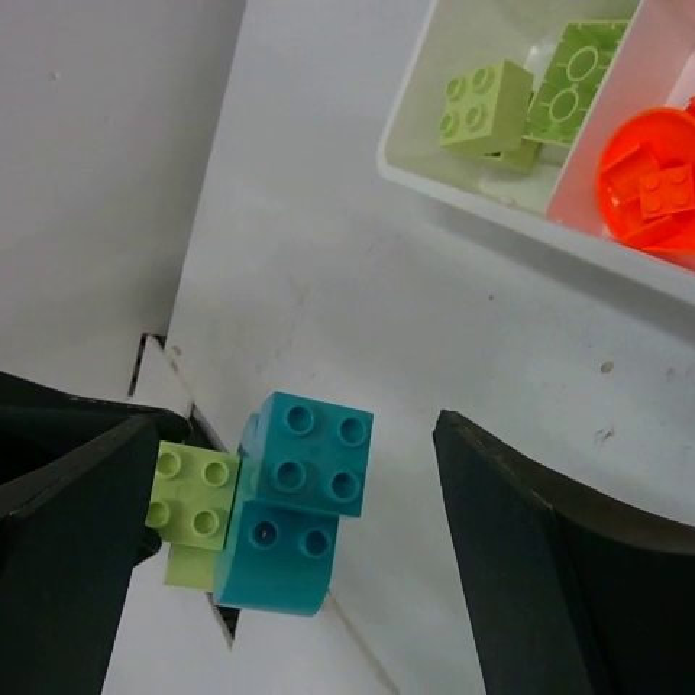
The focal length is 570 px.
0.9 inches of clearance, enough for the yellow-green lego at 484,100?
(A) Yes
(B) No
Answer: B
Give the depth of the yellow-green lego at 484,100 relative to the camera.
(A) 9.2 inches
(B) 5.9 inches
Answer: A
